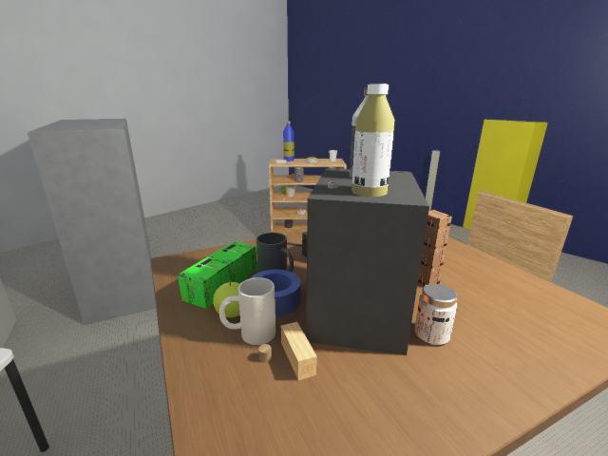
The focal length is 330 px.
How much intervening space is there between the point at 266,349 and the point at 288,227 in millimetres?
2356

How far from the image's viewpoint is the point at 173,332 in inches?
25.22

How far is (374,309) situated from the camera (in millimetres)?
563

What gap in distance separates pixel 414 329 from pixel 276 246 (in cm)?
34.7

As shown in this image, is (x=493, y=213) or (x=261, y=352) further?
(x=493, y=213)

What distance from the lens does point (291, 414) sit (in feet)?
1.563

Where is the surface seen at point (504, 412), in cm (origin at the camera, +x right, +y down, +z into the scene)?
(29.2, 26.8, 48.1)

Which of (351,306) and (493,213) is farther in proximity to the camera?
(493,213)

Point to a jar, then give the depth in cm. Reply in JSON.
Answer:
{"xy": [435, 313], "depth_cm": 58.3}

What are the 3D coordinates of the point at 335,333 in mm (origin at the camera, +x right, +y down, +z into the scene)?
(57, 191, 597)

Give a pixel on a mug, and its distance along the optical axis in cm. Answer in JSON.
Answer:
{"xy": [273, 252], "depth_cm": 78.4}

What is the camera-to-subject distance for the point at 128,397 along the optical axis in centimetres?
147.3

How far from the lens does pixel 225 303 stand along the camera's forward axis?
591 mm

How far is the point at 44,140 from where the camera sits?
5.121 feet

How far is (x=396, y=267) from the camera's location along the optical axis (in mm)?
528

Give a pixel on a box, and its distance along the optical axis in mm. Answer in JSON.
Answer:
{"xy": [217, 273], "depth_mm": 722}

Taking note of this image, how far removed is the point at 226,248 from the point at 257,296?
29.6 centimetres

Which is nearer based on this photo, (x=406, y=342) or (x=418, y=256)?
(x=418, y=256)

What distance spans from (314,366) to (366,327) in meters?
0.113

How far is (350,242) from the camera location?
0.527m
